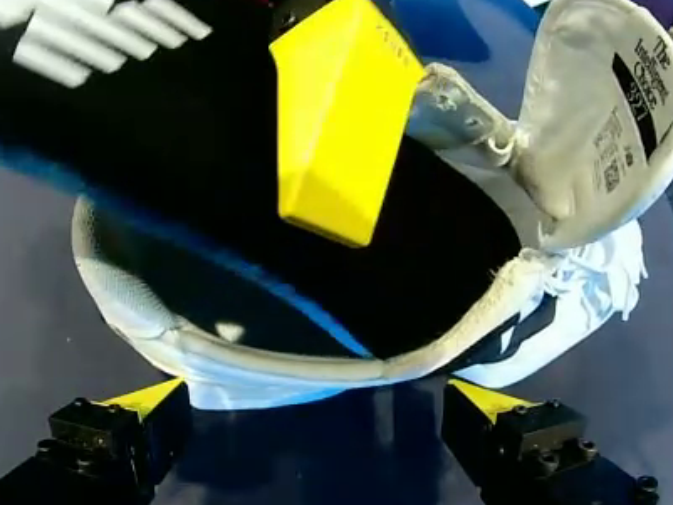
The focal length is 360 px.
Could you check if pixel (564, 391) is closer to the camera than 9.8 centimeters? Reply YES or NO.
NO
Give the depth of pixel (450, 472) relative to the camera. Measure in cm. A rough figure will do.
~15 centimeters
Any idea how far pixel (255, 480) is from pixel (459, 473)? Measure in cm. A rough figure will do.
~10 centimeters
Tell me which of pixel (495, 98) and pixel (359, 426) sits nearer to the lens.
pixel (359, 426)
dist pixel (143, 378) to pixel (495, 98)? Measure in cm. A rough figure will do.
~35 centimeters
